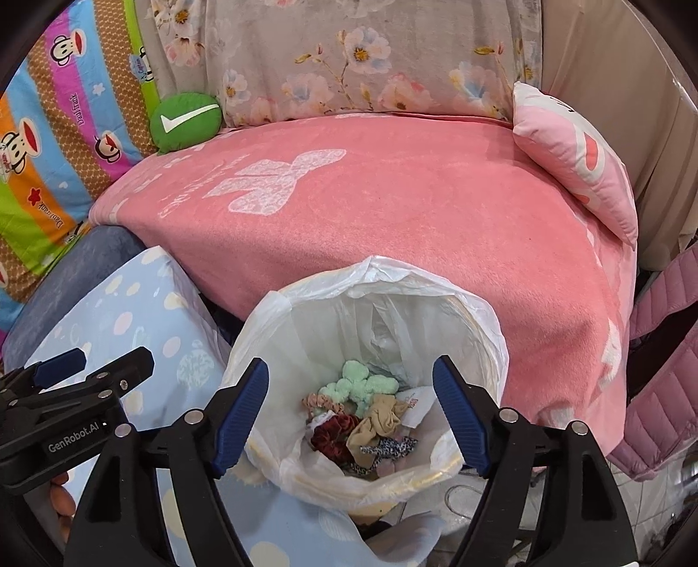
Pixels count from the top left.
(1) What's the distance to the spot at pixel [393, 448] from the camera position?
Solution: 304 mm
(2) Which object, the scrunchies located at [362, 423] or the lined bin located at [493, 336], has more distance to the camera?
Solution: the scrunchies
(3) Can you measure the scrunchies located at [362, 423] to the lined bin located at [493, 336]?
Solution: 199 mm
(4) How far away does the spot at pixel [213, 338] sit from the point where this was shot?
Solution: 354 mm
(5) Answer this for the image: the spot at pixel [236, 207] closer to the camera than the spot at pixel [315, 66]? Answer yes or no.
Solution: yes
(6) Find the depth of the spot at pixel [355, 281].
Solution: 285 mm
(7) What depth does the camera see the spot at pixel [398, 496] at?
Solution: 149 mm
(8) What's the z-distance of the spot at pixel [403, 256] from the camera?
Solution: 291 mm
